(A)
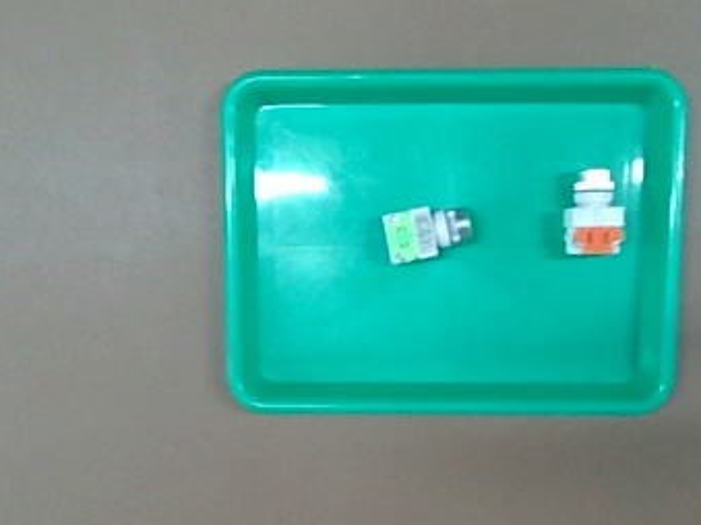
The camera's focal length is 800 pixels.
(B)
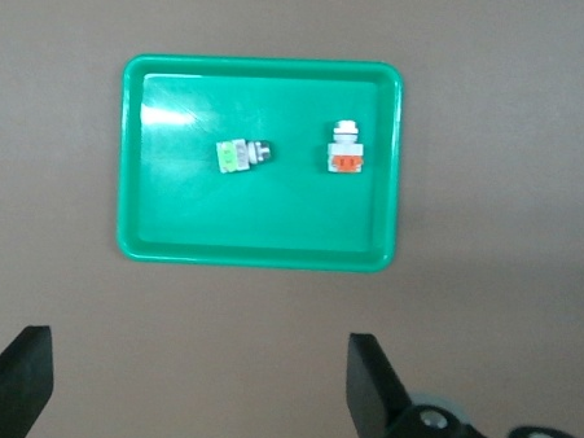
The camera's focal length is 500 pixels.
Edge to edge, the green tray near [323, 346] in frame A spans 34 centimeters.
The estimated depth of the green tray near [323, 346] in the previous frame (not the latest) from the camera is 63 centimeters.
